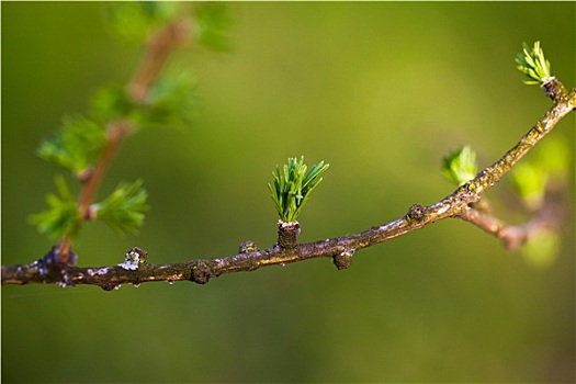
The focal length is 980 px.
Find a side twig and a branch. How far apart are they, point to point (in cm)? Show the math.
Side twig: at (123, 127), depth ≈ 23.1 cm
Branch: at (331, 245), depth ≈ 19.6 cm
Difference across the image ≈ 5.4 cm
Depth difference = 23.1 - 19.6 = 3.5 cm
Distance = √(difference across the image² + depth difference²) = √(5.4² + 3.5²) = 6.4 cm
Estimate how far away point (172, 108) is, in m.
0.235
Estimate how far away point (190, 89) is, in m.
0.242
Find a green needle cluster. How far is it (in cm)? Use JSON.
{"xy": [294, 187], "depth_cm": 20.3}
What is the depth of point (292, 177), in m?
0.205
